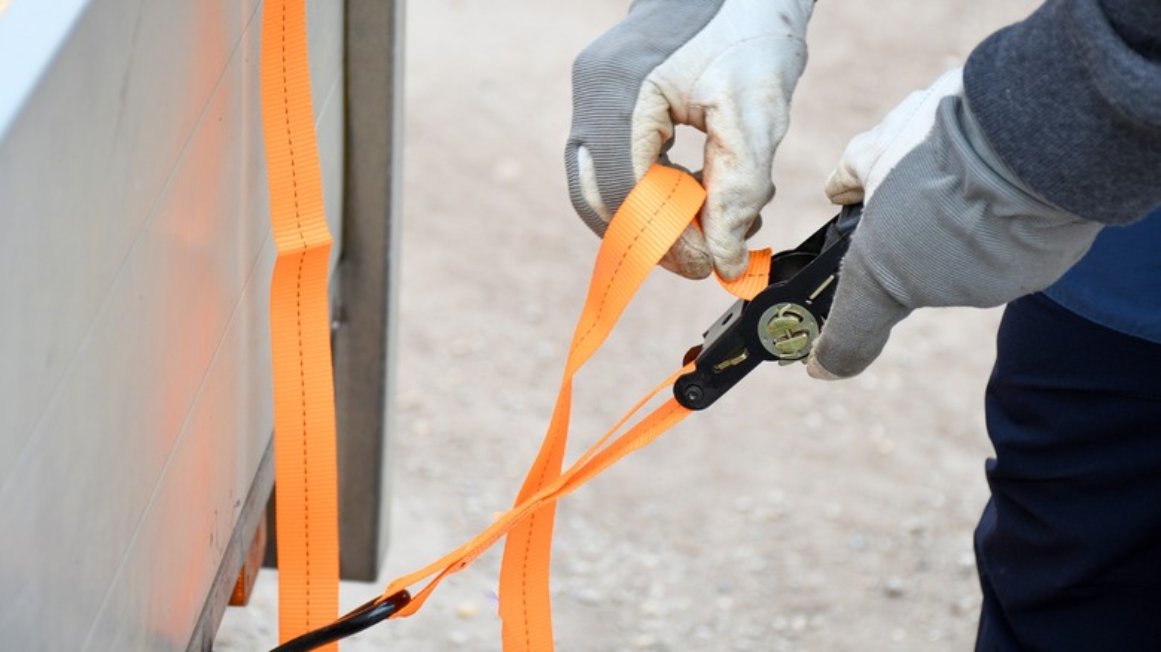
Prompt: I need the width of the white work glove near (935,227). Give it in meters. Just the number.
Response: 0.122

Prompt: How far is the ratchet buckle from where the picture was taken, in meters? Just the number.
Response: 1.062

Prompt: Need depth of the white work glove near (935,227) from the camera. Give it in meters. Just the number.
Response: 0.998

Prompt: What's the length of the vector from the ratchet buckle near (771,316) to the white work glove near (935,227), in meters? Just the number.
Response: 0.098

